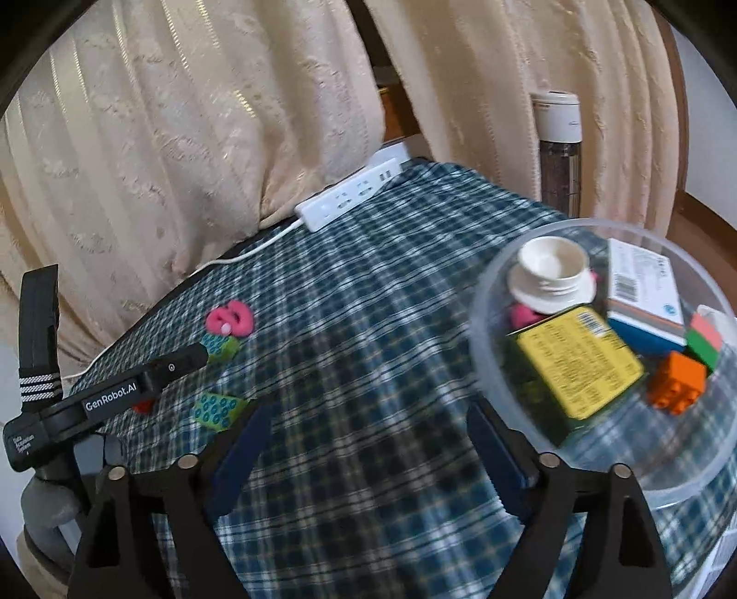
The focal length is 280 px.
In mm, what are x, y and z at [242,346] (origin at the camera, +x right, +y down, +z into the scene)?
(-138, 24, 283)

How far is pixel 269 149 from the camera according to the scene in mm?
388

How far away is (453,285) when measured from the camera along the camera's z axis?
233 mm

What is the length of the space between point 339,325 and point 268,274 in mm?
179

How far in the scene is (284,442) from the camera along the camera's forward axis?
7.48 inches

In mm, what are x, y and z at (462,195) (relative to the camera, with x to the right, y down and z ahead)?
(122, -171, 336)

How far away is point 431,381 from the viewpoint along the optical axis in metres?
0.183

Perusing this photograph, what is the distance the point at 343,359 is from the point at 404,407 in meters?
0.067

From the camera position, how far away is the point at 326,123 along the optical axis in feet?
0.992

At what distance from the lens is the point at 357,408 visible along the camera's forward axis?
0.190 m

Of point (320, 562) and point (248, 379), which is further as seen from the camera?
point (248, 379)

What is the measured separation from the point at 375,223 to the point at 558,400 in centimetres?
30.9

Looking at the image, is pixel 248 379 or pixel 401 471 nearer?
pixel 401 471

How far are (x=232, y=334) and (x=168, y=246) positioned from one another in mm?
319

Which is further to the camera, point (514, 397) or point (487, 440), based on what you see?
point (514, 397)

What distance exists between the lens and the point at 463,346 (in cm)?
19.2

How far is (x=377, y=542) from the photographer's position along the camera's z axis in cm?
12.5

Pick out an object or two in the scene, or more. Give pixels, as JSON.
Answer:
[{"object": "clear bowl", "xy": [682, 479]}]
